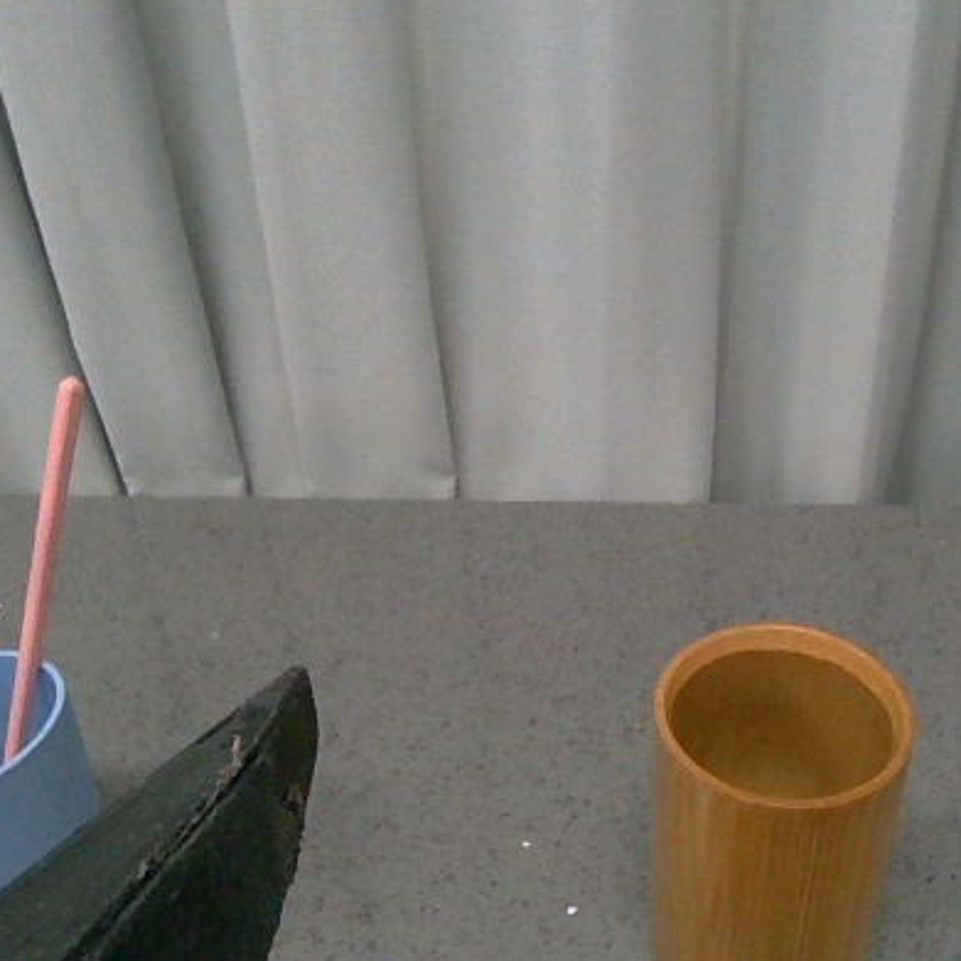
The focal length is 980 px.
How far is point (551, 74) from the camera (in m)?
0.527
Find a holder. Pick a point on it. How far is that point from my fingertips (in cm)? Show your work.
Where the fingertips would meet: at (694, 693), depth ≈ 10.0 cm
Holder: at (782, 829), depth ≈ 29.0 cm
Ahead = object depth - fingertip depth = 29.0 - 10.0 = 19.0 cm
Right of the fingertips ≈ 4.1 cm
Down from the fingertips ≈ 8.3 cm
Distance = √(ahead² + right² + down²) = √(19.0² + 4.1² + 8.3²) = 21.1 cm
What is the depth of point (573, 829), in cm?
42.8
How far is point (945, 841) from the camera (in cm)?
42.3
